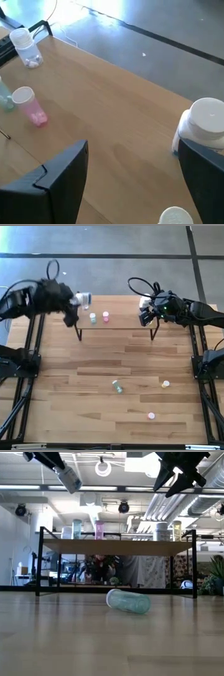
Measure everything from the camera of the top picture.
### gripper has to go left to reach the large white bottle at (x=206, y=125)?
No.

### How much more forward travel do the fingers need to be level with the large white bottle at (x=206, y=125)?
6.8 cm.

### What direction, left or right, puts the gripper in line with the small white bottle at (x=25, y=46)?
Left.

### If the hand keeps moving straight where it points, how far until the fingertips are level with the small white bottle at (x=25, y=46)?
24.4 cm.

